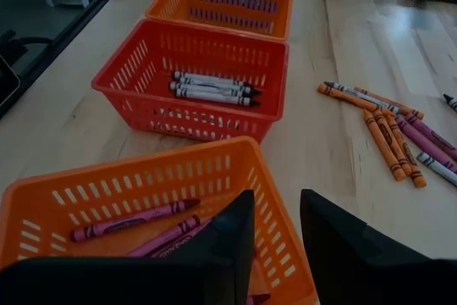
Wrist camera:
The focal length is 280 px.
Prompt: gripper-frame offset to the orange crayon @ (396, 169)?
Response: Move 12.9 centimeters right, 5.0 centimeters down and 14.4 centimeters forward.

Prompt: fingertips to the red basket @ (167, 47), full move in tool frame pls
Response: The hand-frame displacement from the fingertips to the red basket @ (167, 47) is 10.0 centimeters left, 5.9 centimeters up and 22.2 centimeters forward.

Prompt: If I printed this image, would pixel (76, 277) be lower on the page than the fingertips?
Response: Yes.

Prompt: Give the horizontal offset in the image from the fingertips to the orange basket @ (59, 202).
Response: 13.3 centimeters left, approximately.

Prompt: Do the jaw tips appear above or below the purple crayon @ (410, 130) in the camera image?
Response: In the camera image, the jaw tips are below the purple crayon @ (410, 130).

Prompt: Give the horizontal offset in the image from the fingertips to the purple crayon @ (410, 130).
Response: 16.3 centimeters right, approximately.

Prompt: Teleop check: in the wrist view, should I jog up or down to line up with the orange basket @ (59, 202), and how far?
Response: 3.5 centimeters down in the tool frame.

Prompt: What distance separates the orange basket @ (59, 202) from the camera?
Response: Looks like 17.6 centimeters.

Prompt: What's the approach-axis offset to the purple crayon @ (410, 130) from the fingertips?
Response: 19.1 centimeters more.

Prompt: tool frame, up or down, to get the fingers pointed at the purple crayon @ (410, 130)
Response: Move the gripper down.

